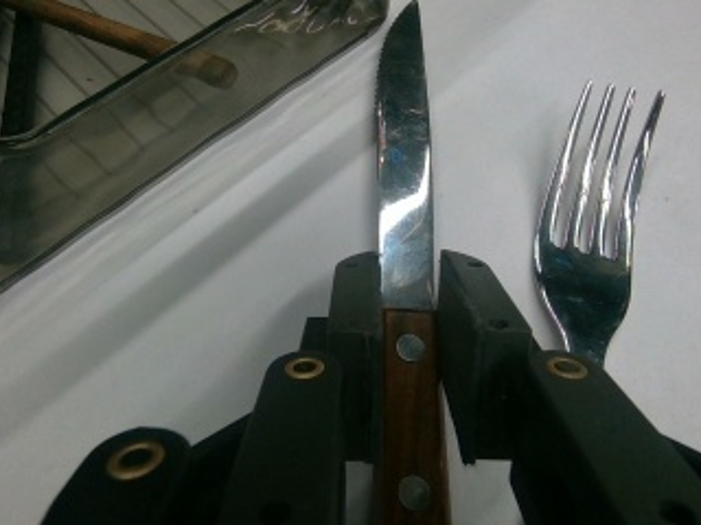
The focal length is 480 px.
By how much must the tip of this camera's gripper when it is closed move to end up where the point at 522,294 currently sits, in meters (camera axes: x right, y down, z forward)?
(0.029, 0.000, 0.003)

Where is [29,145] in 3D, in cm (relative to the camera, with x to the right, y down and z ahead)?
(-6.3, -2.3, 9.5)

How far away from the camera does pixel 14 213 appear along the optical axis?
10.2cm

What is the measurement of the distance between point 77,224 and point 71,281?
14 mm

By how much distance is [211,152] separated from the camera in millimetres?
134

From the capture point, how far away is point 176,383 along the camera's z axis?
10.8 centimetres

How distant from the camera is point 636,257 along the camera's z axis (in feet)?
0.39

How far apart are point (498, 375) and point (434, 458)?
2.1 centimetres

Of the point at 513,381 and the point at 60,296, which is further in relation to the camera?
the point at 60,296

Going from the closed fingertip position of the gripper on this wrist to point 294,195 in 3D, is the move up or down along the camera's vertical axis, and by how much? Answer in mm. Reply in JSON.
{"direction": "up", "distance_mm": 25}

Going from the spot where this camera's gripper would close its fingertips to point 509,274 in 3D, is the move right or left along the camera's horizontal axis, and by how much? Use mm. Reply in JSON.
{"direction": "right", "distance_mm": 26}

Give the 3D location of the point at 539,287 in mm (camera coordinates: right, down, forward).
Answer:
(46, 6, 115)

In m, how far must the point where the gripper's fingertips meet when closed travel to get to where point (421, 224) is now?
0.02

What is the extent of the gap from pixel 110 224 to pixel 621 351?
130 mm

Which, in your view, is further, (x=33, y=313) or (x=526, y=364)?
(x=33, y=313)

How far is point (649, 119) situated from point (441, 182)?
0.223 feet

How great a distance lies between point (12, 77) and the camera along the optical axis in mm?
139

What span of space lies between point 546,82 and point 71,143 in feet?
0.43

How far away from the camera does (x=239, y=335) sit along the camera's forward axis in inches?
4.43

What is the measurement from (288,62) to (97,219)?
6.6 centimetres

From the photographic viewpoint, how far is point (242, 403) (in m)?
0.11

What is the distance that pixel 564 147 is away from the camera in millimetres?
134

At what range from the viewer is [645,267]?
118mm

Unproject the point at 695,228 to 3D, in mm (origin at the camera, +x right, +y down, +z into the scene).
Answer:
(92, -9, 122)
